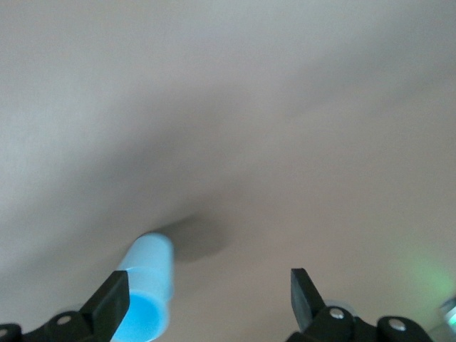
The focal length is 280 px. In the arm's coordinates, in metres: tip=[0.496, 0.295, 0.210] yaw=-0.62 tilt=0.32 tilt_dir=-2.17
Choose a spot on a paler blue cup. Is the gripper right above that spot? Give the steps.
Paler blue cup: at (147, 260)
Going straight down, the gripper lands at: (218, 148)
Error right in the picture ≈ -0.089 m
Error up in the picture ≈ -0.119 m
Picture right, in the arm's axes = (cos(yaw), sin(yaw)) = (cos(-0.62), sin(-0.62)) = (0.814, -0.581)
Picture up, in the arm's axes = (-sin(yaw), cos(yaw)) = (0.581, 0.814)
Move = error right × picture right + error up × picture up = -0.089 × (0.814, -0.581) + (-0.119) × (0.581, 0.814) = (-0.142, -0.045) m
New position = tip + move = (0.496, 0.295) + (-0.142, -0.045) = (0.354, 0.250) m
Distance to move = √((-0.142)² + (-0.045)²) = 0.149 m
Lined up (within 0.02 m)? 0.149 ≥ 0.02, so no
